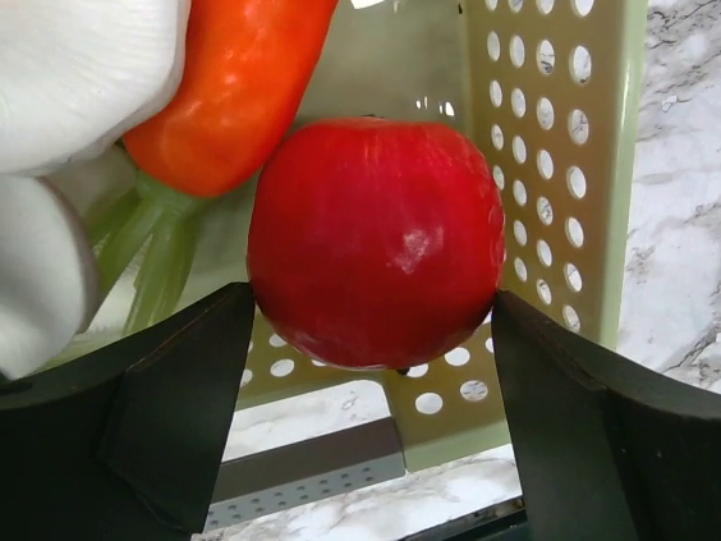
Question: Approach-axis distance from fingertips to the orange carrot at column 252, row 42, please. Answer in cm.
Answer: 3.0 cm more.

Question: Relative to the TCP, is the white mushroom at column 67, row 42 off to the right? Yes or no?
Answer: No.

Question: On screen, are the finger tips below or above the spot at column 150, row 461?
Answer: The finger tips appear above the spot at column 150, row 461 in the 2D image.

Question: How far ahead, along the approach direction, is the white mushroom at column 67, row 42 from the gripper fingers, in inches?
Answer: The white mushroom at column 67, row 42 is 0.6 in ahead.

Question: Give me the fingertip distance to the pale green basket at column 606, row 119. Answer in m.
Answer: Looks like 0.081 m.

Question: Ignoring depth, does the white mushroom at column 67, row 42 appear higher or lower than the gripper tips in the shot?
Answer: The white mushroom at column 67, row 42 is higher in the shot.

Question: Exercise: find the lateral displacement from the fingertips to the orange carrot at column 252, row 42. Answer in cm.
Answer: Roughly 2.6 cm left for the orange carrot at column 252, row 42.

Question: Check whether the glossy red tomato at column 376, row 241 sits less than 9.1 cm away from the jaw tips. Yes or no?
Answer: Yes.

